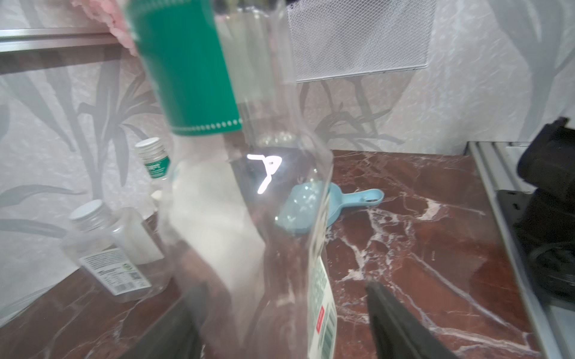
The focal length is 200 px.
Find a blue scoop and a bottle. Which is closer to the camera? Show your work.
Blue scoop: at (370, 197), depth ≈ 38.4 cm
Bottle: at (110, 246), depth ≈ 28.0 cm
Compare the depths: 28.0 < 38.4
Answer: bottle
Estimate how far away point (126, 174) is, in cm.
52.2
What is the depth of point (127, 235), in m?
0.288
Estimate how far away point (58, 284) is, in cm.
39.9
